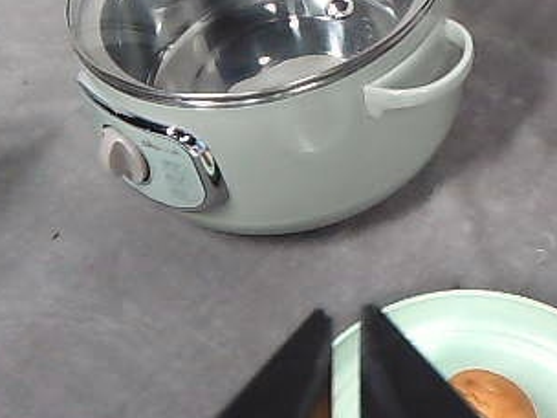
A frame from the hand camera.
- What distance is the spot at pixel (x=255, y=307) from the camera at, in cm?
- 51.8 cm.
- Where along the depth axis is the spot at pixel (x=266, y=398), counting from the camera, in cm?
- 9.8 cm.
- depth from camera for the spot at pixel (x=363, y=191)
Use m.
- 0.501 m.
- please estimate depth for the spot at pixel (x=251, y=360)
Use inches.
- 19.5 in.
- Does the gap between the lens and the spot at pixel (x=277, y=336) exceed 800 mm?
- No.
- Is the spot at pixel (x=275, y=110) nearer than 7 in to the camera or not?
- No.
